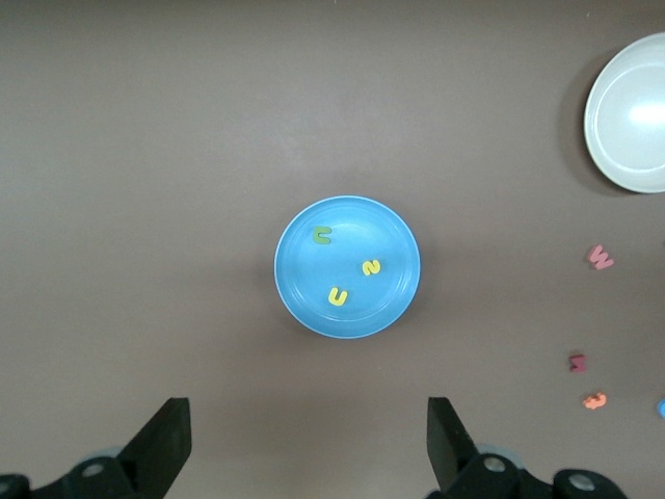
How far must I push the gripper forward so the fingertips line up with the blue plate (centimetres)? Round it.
roughly 40 centimetres
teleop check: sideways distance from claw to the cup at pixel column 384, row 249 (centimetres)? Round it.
I can't see the cup here.
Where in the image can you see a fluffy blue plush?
I don't see a fluffy blue plush.
